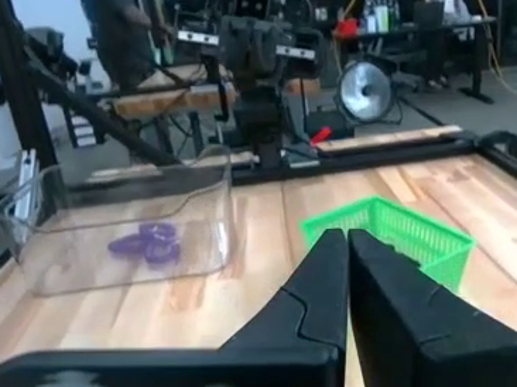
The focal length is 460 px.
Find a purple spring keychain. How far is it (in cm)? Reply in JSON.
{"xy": [153, 243], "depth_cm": 50.8}
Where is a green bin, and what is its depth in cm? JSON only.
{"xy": [427, 240], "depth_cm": 48.1}
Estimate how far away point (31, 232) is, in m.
0.48
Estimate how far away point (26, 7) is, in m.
3.29
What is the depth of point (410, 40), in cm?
498.4
